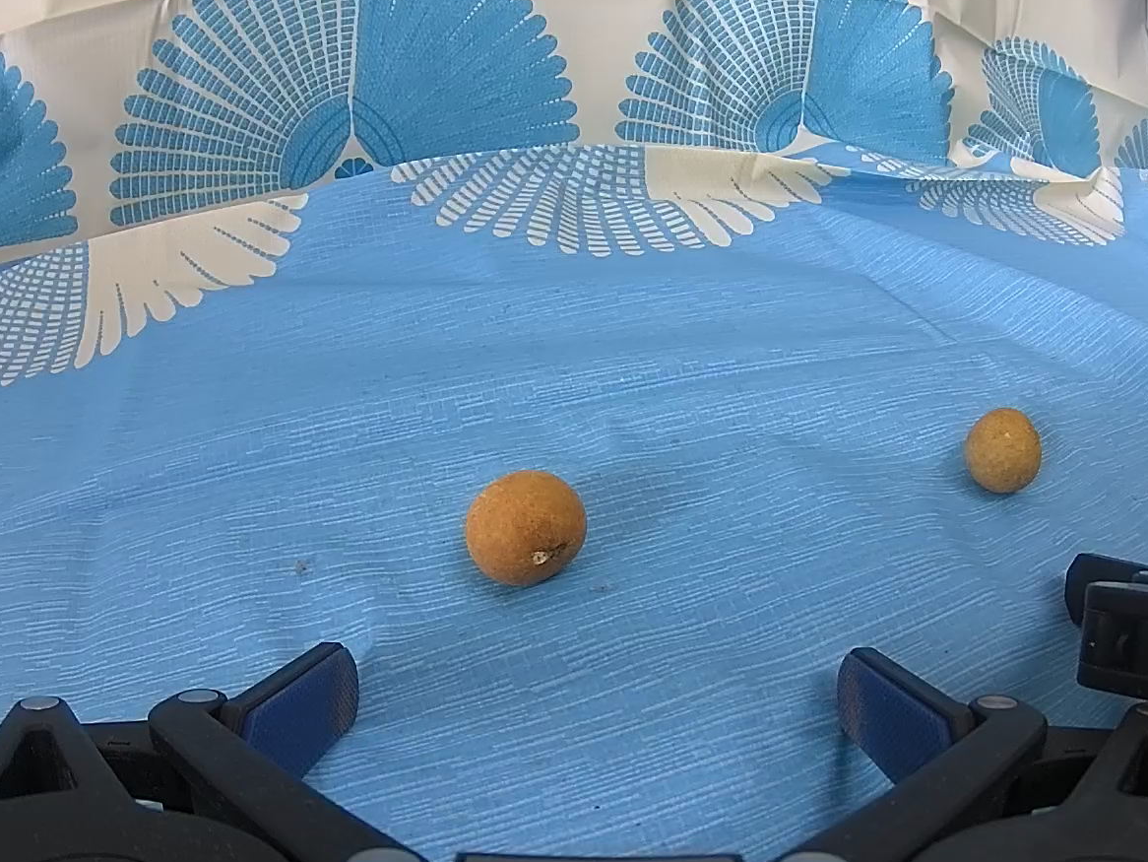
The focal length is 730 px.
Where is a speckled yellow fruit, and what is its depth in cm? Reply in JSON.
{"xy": [528, 519], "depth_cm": 16.1}
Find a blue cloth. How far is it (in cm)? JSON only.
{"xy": [249, 484], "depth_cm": 19.3}
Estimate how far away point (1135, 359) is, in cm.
24.6
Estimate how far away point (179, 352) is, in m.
0.249
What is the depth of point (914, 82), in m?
0.432
